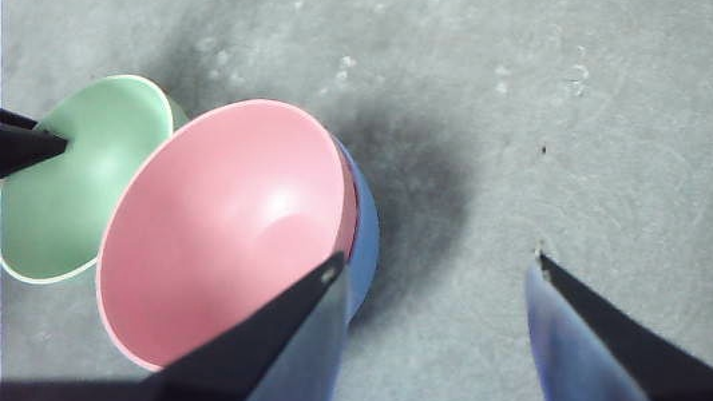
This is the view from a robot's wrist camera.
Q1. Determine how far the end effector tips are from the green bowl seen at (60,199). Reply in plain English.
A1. Distance from the fingertips to the green bowl seen at (60,199): 40 cm.

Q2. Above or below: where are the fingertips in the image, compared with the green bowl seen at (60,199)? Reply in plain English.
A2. In the image, the fingertips are below the green bowl seen at (60,199).

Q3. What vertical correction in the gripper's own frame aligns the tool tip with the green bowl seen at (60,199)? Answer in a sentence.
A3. It's 12 cm down.

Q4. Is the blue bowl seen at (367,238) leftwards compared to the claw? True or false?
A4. True.

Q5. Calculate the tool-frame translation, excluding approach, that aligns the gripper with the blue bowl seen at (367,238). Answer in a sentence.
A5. It's 4 cm left and 9 cm down.

